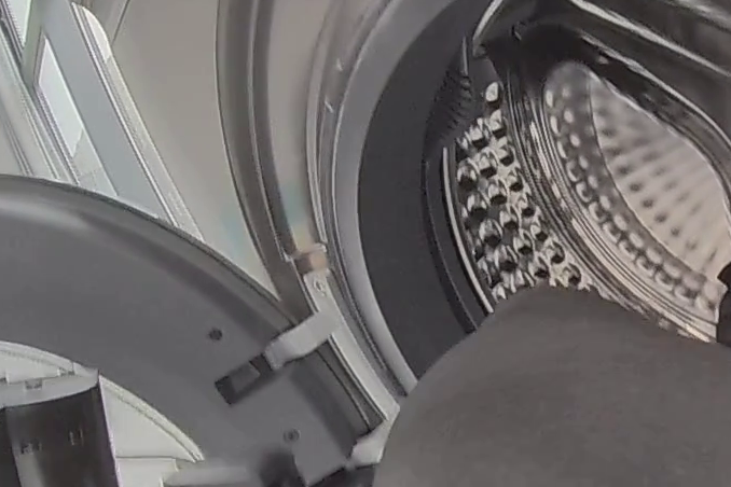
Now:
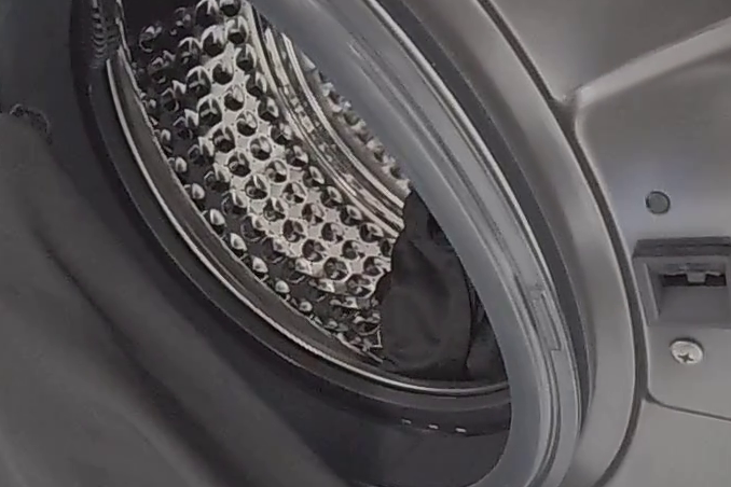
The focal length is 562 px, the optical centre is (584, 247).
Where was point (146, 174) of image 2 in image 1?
[470, 272]
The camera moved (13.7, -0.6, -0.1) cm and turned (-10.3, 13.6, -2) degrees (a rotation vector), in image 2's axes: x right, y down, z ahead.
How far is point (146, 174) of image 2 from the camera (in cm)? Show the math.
In image 1: (470, 272)
Lens distortion: too large to triangulate
Estimated depth ~ 29.2 cm
